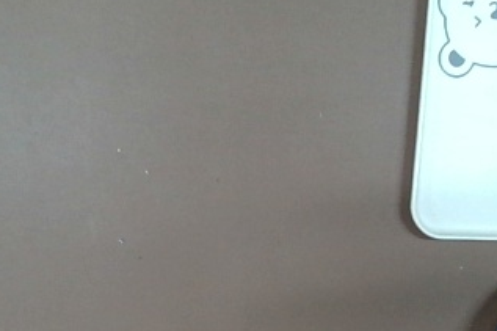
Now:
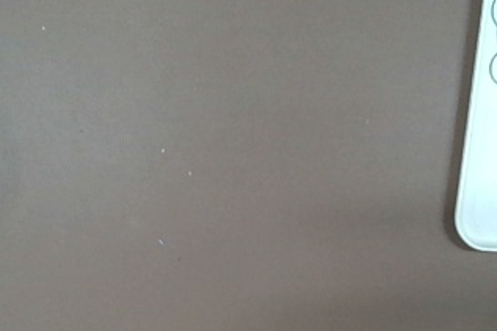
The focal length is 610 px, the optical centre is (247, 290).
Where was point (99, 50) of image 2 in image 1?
[50, 52]
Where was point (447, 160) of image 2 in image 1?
[401, 151]
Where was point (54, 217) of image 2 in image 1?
[12, 220]
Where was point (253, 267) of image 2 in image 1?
[213, 263]
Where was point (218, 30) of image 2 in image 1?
[169, 29]
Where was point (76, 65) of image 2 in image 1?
[27, 67]
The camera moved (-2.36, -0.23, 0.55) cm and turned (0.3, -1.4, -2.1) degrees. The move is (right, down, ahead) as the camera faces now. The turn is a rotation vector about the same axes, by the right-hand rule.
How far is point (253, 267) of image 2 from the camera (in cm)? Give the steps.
Same point in image 1: (213, 263)
Lens distortion: small
With the camera's turn undone = (213, 263) rotated by (-0.3, 1.4, 2.1) degrees = (229, 265)
Shift in x = 229 - 253 = -24 px
Pixels from centre = 229 - 247 = -18 px
Depth = (focal length * move right - pixels from centre * move ahead) / shift = (610 * (-2.36) - (-18) * 0.55) / (-24) = (-1439.6 - (-9.9)) / (-24) = -1429.7 / (-24) = 59.6 cm
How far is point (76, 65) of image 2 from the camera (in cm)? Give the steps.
Same point in image 1: (27, 67)
Lens distortion: small
With the camera's turn undone = (27, 67) rotated by (-0.3, 1.4, 2.1) degrees = (52, 65)
Shift in x = 52 - 76 = -24 px
Pixels from centre = 52 - 247 = -195 px
Depth = (focal length * move right - pixels from centre * move ahead) / shift = (610 * (-2.36) - (-195) * 0.55) / (-24) = (-1439.6 - (-107.25)) / (-24) = -1332.35 / (-24) = 55.5 cm
